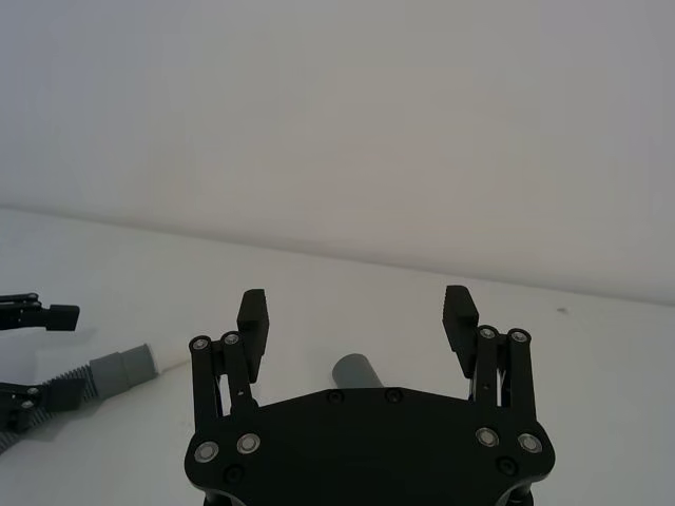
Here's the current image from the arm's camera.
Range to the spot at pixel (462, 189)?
Close to 0.371 meters.
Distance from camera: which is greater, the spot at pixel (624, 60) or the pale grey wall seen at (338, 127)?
the pale grey wall seen at (338, 127)
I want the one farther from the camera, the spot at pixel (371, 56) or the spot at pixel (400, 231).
Looks like the spot at pixel (400, 231).
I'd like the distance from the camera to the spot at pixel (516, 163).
Roughly 0.347 meters from the viewpoint.
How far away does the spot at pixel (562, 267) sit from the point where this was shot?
Roughly 0.387 meters.
